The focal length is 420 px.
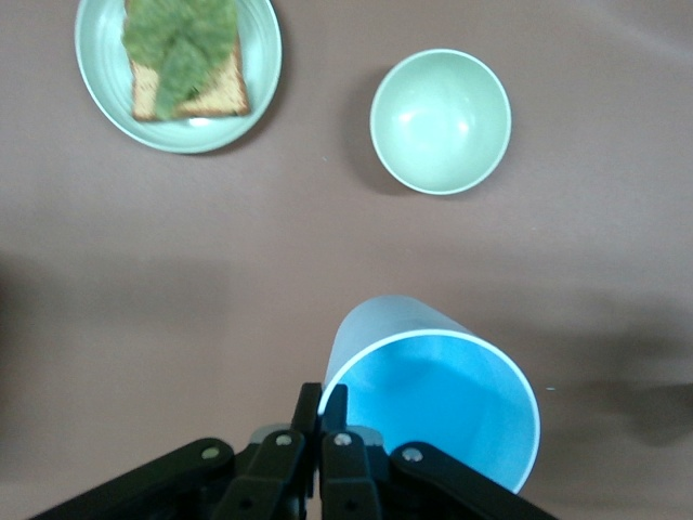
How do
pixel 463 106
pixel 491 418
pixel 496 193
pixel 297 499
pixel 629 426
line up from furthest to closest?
pixel 629 426 → pixel 496 193 → pixel 463 106 → pixel 491 418 → pixel 297 499

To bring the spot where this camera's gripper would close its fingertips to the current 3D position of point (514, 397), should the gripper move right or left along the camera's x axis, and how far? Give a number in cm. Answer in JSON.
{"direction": "right", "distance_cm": 7.3}

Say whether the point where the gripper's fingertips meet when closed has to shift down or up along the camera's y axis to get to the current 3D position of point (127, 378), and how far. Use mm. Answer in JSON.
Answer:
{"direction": "down", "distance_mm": 68}

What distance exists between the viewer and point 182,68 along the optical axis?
0.394m

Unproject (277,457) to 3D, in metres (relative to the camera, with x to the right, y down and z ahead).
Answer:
(-0.019, 0.050, 0.108)

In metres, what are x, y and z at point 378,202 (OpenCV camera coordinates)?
(0.031, -0.069, 0.461)

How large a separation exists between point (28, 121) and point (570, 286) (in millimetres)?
617

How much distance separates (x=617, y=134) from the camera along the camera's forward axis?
0.461m

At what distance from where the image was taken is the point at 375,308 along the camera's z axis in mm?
196

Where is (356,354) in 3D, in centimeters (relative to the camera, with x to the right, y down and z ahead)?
(0.2, 2.9, 13.4)

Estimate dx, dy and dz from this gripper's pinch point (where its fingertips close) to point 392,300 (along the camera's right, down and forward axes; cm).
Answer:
(3.2, -4.4, 4.7)

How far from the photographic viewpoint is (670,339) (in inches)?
19.64

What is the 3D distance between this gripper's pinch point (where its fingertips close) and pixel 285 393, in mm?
342

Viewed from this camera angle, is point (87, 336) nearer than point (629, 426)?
Yes

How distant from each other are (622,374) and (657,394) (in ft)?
0.180

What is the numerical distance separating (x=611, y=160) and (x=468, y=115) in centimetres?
17.8

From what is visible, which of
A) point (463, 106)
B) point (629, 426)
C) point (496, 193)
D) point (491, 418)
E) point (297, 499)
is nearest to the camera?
point (297, 499)

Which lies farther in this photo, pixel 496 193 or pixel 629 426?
pixel 629 426

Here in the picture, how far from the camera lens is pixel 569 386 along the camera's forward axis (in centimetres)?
50.2

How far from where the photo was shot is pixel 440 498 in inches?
3.77

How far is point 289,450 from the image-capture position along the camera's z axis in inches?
4.46

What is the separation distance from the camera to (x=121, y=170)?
1.459 feet

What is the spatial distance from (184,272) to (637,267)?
517mm

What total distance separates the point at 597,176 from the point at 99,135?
543mm

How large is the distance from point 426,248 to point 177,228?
0.275 metres

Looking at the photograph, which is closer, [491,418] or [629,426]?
[491,418]

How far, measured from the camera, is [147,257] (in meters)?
0.459
